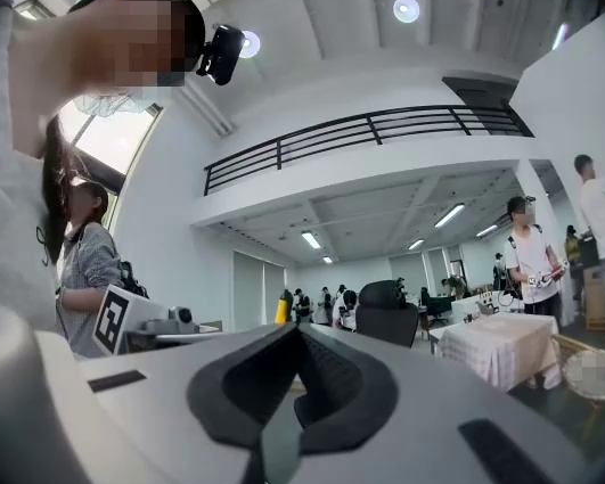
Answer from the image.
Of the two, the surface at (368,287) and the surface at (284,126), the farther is the surface at (284,126).
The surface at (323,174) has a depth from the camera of 2.09 m.
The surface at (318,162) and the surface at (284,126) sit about 1.41 m from each other.
